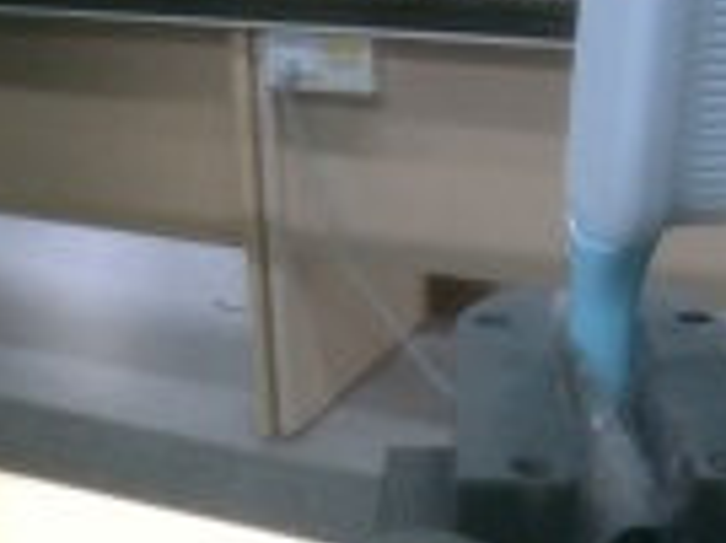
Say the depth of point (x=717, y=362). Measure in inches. Approx. 3.5 in
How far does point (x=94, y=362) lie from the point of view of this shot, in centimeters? Approx. 227.3 cm
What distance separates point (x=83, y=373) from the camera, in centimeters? Approx. 224.1 cm
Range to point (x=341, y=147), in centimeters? Approx. 172.2 cm
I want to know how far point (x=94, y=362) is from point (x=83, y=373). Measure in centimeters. Approx. 3.8 cm
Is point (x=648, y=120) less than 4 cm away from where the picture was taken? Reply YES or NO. NO
